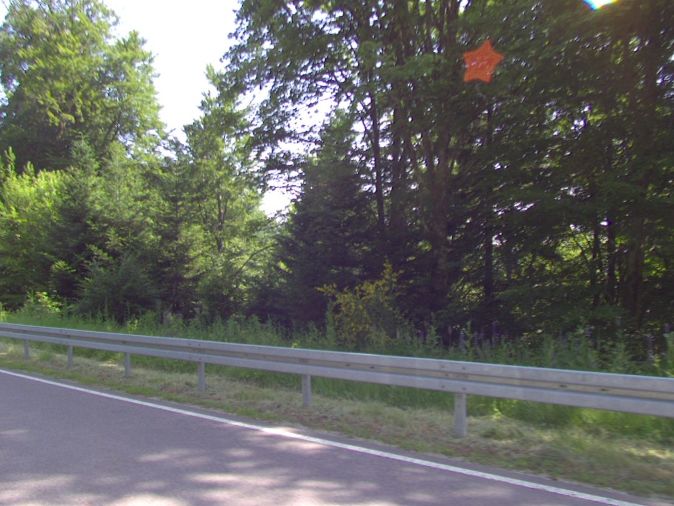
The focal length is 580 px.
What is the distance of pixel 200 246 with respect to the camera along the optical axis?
22936 mm

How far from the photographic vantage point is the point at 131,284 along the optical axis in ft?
62.2

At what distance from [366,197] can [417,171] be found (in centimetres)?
262

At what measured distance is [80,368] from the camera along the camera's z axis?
1048 centimetres

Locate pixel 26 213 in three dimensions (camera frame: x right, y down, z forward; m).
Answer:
(-15.33, -1.93, 27.21)

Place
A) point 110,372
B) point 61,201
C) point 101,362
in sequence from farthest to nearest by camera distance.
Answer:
point 61,201, point 101,362, point 110,372

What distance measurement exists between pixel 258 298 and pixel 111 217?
8478 millimetres

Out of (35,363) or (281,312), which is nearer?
(35,363)

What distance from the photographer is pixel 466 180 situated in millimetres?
17484

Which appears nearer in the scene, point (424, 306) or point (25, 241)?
point (424, 306)

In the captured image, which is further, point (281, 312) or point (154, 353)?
point (281, 312)

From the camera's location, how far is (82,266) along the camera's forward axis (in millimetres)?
23470

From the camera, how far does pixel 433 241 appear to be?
1698 cm

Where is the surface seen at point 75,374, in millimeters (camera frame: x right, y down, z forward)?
(-4826, 2176, 10149)

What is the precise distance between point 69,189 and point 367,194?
13.3 meters

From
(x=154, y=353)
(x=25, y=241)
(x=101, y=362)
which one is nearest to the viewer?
(x=154, y=353)

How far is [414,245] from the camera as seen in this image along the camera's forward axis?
16697 mm

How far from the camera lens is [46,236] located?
28.6 meters

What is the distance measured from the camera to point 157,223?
24236mm

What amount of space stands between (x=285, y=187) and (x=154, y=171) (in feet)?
103

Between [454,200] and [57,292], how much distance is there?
16.8 metres

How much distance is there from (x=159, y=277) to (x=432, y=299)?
38.0 feet

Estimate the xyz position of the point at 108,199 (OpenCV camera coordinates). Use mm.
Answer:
(-9710, -2221, 23868)
